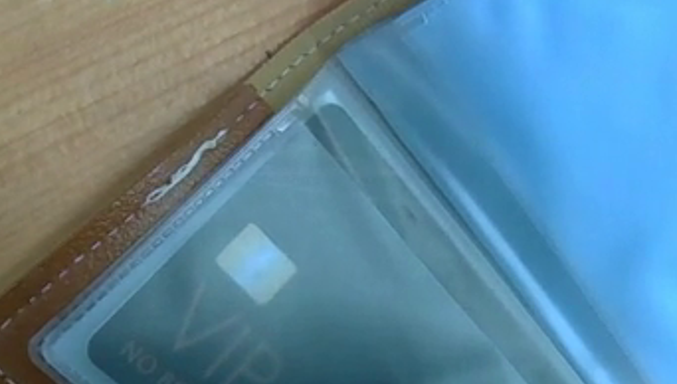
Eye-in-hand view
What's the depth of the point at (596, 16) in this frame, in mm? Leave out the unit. 124
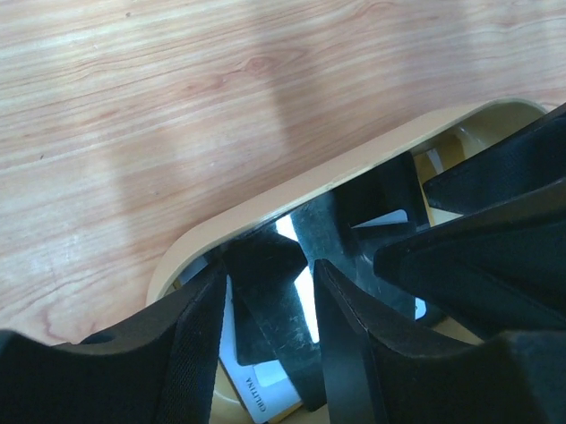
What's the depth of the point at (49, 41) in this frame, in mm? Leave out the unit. 135
